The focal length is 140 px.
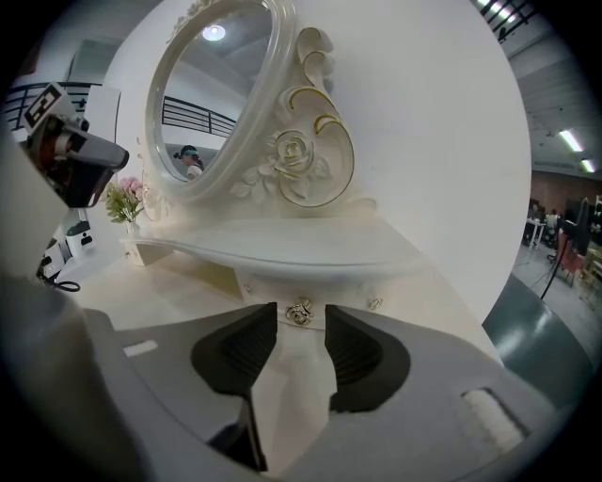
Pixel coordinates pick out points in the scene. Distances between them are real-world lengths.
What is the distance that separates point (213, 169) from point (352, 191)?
0.24 metres

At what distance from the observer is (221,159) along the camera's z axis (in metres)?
0.21

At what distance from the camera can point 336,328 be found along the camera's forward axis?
0.267 ft

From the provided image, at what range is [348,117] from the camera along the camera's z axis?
19.3 centimetres

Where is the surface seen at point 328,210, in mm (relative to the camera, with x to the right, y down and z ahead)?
(41, -41, 208)

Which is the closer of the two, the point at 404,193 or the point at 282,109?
the point at 282,109

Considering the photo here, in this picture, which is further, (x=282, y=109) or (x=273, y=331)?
(x=282, y=109)

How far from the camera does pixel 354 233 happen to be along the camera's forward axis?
0.473 feet

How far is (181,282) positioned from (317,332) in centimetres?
26.0

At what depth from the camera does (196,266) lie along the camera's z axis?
27.0 cm

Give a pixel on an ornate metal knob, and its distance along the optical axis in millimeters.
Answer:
(297,313), 131 millimeters

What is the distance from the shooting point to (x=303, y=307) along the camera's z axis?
12.7 cm

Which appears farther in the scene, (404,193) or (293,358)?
(404,193)

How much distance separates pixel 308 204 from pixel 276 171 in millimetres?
73

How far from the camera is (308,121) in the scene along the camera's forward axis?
17.1cm

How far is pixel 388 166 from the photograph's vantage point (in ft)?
0.66

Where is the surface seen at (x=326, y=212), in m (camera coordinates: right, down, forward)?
(0.038, -0.039, 0.210)

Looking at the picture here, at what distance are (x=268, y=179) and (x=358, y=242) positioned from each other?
0.562 ft
